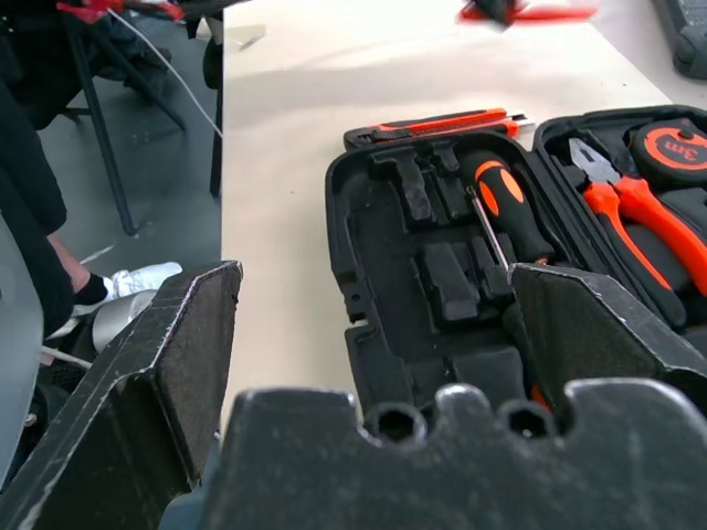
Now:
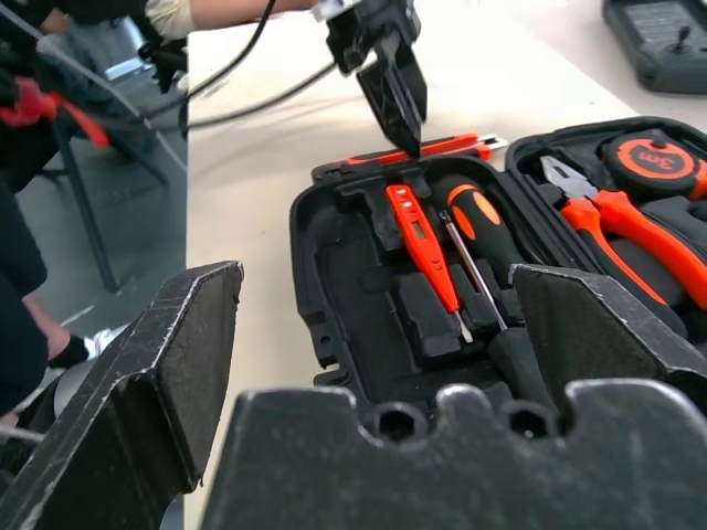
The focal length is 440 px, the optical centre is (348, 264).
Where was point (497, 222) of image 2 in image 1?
[521, 200]
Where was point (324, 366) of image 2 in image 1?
[353, 321]
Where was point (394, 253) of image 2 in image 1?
[421, 222]
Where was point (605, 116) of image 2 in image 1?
[637, 101]
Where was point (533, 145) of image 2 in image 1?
[562, 126]
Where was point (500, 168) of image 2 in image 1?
[528, 147]
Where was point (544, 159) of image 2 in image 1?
[571, 141]
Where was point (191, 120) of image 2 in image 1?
[226, 72]
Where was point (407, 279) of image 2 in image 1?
[432, 248]
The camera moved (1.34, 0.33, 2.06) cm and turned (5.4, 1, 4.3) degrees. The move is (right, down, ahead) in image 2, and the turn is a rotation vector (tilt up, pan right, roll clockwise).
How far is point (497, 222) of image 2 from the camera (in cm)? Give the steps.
Same point in image 1: (521, 200)
Lens distortion: small
Corrected for the turn = (521, 200) rotated by (-5.4, -1, -4.3) degrees = (507, 230)
Shift in x = 507 - 497 = 10 px
Pixels from centre = 507 - 348 = 159 px
Depth = (focal length × move right - pixels from centre × move ahead) / shift = (440 × 1.34 - 159 × 2.06) / 10 = (589.6 - 327.54) / 10 = 262.06 / 10 = 26.2 cm
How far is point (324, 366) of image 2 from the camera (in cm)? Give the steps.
Same point in image 1: (353, 321)
Lens distortion: small
Corrected for the turn = (353, 321) rotated by (-5.4, -1, -4.3) degrees = (351, 364)
Shift in x = 351 - 324 = 27 px
Pixels from centre = 351 - 348 = 3 px
Depth = (focal length × move right - pixels from centre × move ahead) / shift = (440 × 1.34 - 3 × 2.06) / 27 = (589.6 - 6.18) / 27 = 583.42 / 27 = 21.6 cm
